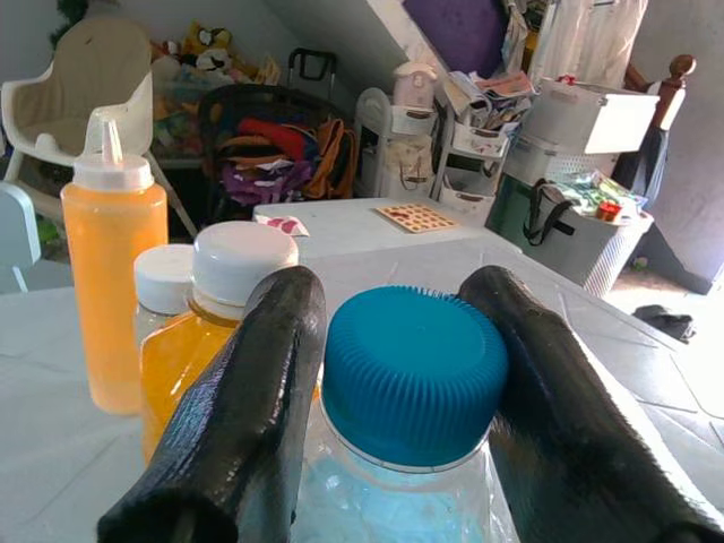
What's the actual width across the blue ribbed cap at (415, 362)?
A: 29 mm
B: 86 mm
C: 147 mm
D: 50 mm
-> A: 29 mm
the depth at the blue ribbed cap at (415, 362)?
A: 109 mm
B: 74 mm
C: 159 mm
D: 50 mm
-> B: 74 mm
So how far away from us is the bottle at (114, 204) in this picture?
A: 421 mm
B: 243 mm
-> B: 243 mm
